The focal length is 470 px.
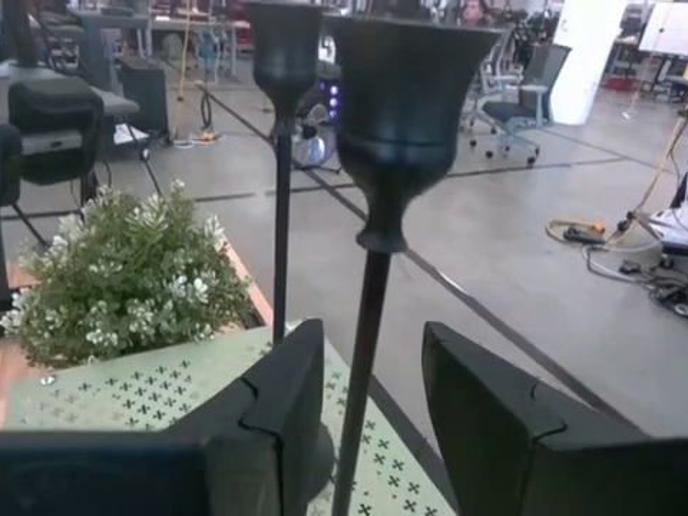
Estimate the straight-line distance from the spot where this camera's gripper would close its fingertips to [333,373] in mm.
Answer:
233

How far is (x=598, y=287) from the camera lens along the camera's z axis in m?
2.490

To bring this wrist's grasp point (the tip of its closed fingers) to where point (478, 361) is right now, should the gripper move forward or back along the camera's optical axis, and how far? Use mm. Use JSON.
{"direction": "back", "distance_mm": 26}

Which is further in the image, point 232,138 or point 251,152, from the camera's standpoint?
point 232,138

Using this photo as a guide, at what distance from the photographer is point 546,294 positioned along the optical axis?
7.801 ft

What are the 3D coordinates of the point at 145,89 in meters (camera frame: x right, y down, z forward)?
(-1.509, -1.279, 3.487)

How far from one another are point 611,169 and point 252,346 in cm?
486.1

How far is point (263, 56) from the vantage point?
0.532 feet

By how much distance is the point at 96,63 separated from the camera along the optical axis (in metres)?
3.245

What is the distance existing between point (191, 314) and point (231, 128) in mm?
4211

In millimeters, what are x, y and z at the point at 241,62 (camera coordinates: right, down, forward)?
(-1279, -2436, 5762)

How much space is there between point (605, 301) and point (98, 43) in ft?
11.696

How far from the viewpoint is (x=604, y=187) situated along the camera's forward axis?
396.1cm

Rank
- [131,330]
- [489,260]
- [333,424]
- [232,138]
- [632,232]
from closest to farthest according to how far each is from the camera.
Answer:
[333,424], [131,330], [489,260], [632,232], [232,138]

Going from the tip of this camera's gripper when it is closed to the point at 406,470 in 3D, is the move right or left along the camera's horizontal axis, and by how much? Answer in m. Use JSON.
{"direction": "right", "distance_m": 0.029}

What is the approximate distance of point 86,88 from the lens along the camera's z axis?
24.7cm

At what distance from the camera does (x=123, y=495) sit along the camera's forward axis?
0.036m

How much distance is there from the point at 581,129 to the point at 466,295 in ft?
13.691

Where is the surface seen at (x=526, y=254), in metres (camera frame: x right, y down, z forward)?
(1.062, -0.021, 2.744)

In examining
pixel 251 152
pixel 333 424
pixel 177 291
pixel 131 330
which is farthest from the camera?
pixel 251 152

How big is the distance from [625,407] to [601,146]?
4044mm

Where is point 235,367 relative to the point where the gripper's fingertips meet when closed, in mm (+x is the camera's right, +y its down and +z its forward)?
(-84, 59, 219)

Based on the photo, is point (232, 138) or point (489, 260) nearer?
point (489, 260)

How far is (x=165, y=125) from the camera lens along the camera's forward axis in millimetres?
3656

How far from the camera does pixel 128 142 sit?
3371 millimetres

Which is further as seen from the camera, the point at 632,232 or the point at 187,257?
the point at 632,232

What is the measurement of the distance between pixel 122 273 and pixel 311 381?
0.987 ft
